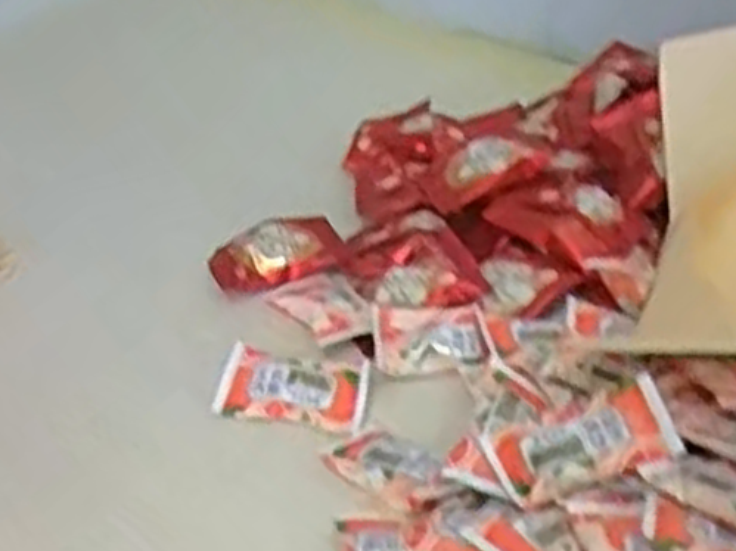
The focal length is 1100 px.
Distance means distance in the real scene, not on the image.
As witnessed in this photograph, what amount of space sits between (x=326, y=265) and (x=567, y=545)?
0.806 ft

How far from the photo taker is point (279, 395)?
540 mm

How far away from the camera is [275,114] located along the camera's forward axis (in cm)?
126.2

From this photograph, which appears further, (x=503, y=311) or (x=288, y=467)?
(x=503, y=311)

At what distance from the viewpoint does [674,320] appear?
548 mm

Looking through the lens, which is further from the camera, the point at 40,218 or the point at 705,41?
the point at 40,218

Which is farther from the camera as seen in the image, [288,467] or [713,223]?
[713,223]

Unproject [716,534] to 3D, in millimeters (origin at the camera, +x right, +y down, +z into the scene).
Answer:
(130, 97, 427)

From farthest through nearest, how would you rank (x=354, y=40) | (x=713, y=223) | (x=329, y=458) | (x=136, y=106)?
(x=354, y=40), (x=136, y=106), (x=713, y=223), (x=329, y=458)

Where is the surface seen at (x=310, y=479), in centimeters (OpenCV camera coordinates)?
(-2.6, 9.3, 49.9)

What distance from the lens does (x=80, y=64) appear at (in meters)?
1.061

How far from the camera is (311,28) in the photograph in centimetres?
126.5

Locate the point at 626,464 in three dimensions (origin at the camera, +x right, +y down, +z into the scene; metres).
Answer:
(0.104, 0.077, 0.460)

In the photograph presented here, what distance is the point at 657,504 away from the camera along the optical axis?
0.434 metres

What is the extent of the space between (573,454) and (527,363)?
79 millimetres

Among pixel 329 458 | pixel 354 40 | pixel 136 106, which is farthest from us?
pixel 354 40

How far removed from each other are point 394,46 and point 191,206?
31.3cm

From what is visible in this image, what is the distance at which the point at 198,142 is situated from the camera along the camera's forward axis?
47.49 inches

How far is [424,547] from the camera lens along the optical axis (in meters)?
0.452

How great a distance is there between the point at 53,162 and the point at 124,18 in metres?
0.188

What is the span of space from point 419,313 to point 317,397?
0.241 feet

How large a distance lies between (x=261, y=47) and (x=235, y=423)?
0.767 metres

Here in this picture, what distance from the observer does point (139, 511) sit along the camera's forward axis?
492 mm
